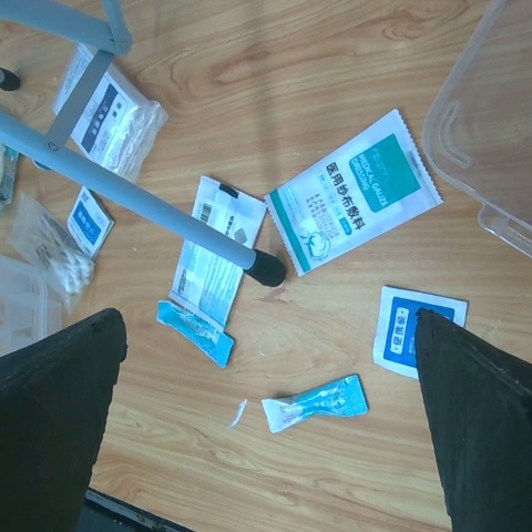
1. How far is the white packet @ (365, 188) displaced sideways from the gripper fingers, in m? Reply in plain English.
Roughly 0.054 m right for the white packet @ (365, 188).
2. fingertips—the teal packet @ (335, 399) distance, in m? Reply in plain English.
0.176 m.
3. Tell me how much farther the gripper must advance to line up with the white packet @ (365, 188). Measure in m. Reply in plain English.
Approx. 0.134 m.
